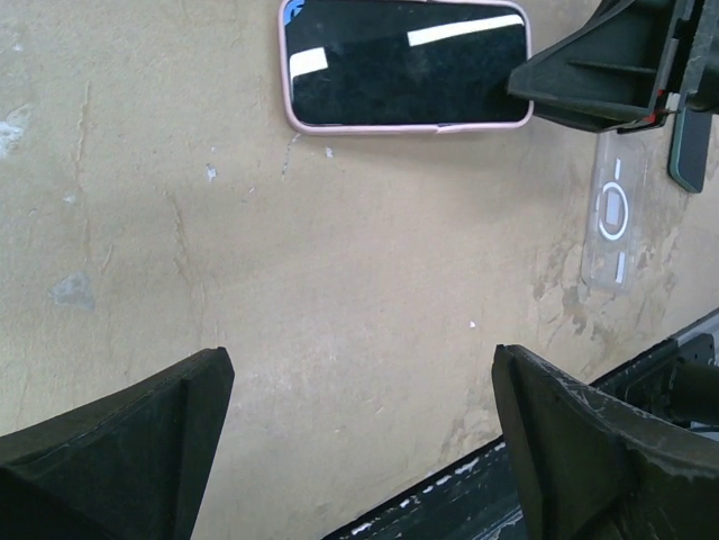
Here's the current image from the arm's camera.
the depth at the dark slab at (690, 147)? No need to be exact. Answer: Approximately 51 centimeters
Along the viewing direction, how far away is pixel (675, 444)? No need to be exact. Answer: Approximately 7 centimeters
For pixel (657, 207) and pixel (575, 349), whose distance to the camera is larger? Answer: Pixel (657, 207)
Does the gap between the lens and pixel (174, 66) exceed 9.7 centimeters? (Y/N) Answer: Y
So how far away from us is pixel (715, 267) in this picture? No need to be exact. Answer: Approximately 57 centimeters
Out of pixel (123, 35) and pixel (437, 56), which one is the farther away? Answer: Pixel (437, 56)
